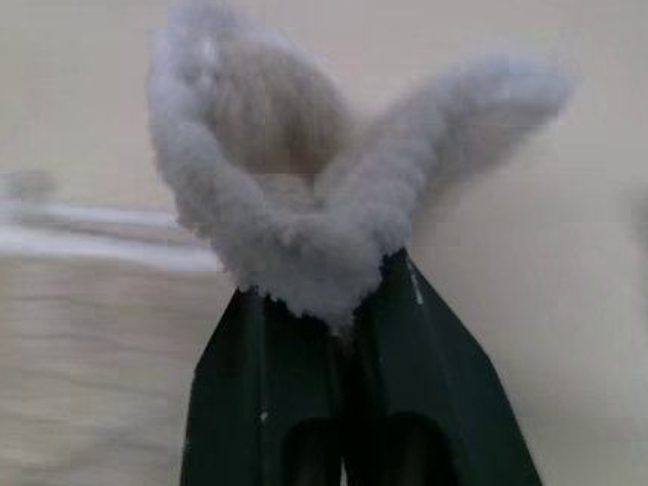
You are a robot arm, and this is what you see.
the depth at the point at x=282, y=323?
It's 6.6cm away.
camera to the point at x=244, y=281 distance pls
Close to 7.2cm.
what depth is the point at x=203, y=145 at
Approximately 7.8cm.
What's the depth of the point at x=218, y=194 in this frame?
It's roughly 7.3cm from the lens.
